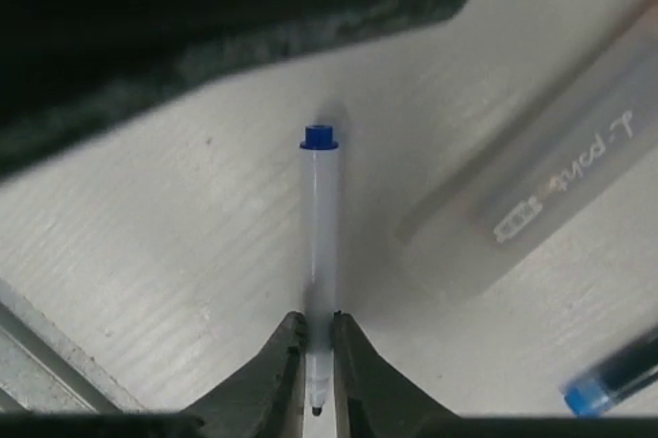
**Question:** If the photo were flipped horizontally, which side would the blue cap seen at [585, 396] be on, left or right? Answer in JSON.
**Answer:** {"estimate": "left"}

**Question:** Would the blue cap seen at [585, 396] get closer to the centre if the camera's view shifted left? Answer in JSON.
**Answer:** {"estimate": "no"}

